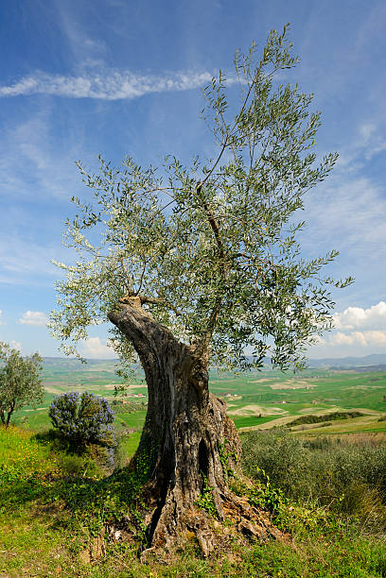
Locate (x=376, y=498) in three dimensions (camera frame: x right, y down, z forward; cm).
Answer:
(769, 881, 1350)

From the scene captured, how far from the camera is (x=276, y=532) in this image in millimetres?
8914

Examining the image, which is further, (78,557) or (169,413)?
(169,413)

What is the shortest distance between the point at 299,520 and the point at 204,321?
6.47m

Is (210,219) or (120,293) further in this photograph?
(120,293)

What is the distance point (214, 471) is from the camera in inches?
380

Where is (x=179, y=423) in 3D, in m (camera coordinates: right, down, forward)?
(-0.41, 4.00, 9.52)

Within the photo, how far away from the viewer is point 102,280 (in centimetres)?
1493

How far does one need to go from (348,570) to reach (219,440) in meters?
4.64

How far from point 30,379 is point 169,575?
2951 cm

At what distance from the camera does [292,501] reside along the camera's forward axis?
458 inches

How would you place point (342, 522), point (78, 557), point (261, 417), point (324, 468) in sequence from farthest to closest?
point (261, 417) > point (324, 468) > point (342, 522) > point (78, 557)

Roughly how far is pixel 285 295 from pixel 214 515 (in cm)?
629

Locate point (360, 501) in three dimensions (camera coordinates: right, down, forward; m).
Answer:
(6.23, 7.92, 11.92)

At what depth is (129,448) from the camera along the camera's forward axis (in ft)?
132

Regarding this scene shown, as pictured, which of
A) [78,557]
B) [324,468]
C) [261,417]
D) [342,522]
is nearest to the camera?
[78,557]

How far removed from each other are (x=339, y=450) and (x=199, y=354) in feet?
55.1

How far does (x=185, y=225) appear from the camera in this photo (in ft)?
37.0

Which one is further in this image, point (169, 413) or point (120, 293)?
point (120, 293)

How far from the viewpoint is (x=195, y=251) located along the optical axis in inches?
455

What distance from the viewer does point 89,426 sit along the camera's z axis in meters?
20.5

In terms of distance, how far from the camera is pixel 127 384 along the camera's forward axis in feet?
53.6

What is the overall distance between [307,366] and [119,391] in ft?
34.0
